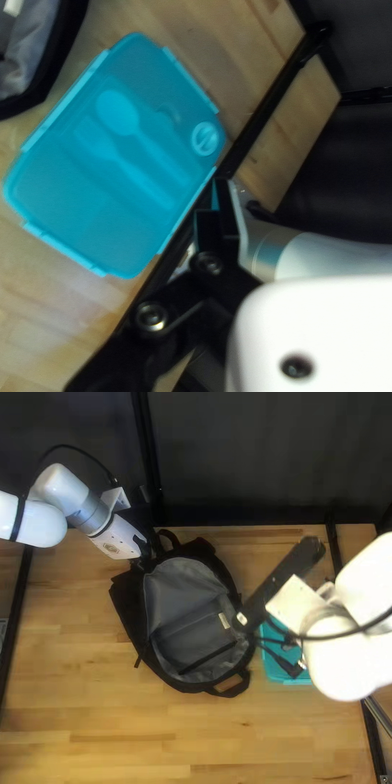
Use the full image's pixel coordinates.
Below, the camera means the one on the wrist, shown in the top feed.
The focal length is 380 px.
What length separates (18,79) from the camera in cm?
34.0

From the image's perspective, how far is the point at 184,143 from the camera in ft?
1.477

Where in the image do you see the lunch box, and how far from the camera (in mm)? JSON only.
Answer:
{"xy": [61, 170], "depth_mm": 367}

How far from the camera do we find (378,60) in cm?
80.5

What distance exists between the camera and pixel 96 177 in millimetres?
389

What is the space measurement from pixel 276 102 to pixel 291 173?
0.445 ft

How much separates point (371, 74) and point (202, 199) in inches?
21.18

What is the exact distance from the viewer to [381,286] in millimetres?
78

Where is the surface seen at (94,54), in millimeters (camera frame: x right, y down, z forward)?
(-122, -170, 450)

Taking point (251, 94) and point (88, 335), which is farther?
point (251, 94)

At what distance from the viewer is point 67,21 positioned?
0.386 m

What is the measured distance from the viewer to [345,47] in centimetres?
82.1

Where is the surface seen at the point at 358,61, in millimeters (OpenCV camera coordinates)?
(352, -293, 832)

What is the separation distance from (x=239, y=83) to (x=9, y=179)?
37.8 centimetres

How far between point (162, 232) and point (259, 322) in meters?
0.381

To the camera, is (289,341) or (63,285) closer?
(289,341)

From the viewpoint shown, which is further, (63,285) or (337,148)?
(337,148)

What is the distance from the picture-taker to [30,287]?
1.457 feet
